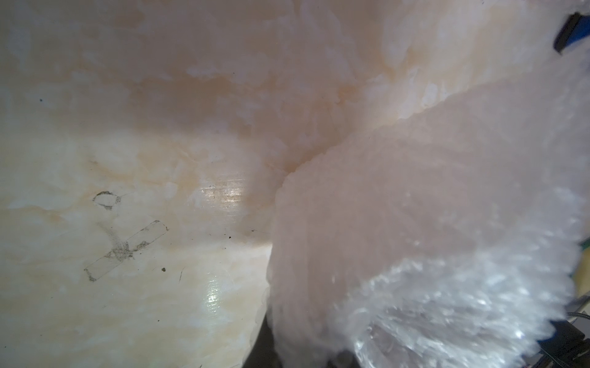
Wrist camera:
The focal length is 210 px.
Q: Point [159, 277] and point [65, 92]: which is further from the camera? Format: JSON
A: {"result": "point [159, 277]"}
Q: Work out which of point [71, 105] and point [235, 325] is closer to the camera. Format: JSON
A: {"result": "point [71, 105]"}
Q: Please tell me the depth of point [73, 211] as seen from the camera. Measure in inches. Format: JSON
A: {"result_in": 5}
